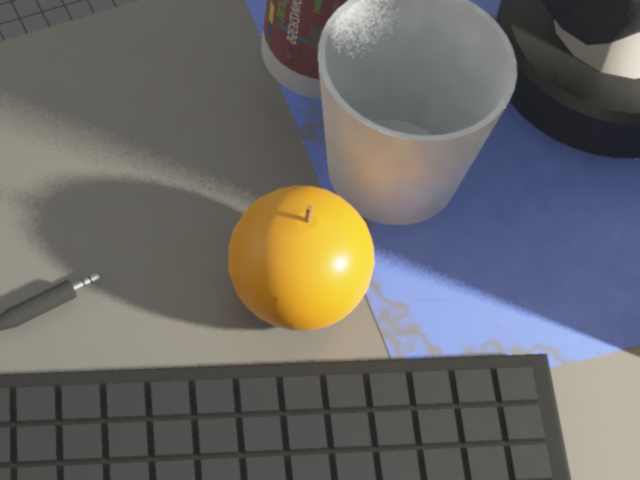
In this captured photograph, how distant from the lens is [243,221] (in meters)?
0.81

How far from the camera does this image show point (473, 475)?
78.9 cm

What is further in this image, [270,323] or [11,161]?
[11,161]

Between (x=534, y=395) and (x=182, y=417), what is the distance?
0.15 metres

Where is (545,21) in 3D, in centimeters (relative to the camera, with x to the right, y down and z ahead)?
(11.0, -10.7, 91.0)

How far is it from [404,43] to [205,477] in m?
0.23

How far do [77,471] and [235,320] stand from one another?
0.361 ft

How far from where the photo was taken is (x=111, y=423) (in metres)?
0.79

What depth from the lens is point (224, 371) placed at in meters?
0.81

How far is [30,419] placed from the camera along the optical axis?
2.568 ft

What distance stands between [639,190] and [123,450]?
0.29m

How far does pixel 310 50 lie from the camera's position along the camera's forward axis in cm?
88.5

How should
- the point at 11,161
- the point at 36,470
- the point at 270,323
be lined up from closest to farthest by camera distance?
the point at 36,470 < the point at 270,323 < the point at 11,161

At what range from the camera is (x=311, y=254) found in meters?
0.80

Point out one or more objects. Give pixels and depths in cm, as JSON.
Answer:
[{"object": "cup", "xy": [413, 93], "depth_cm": 89.3}]

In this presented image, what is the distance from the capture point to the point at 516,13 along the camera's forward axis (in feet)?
2.99

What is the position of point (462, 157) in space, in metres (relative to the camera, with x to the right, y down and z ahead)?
(0.063, -0.037, 0.828)

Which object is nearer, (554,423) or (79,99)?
(554,423)
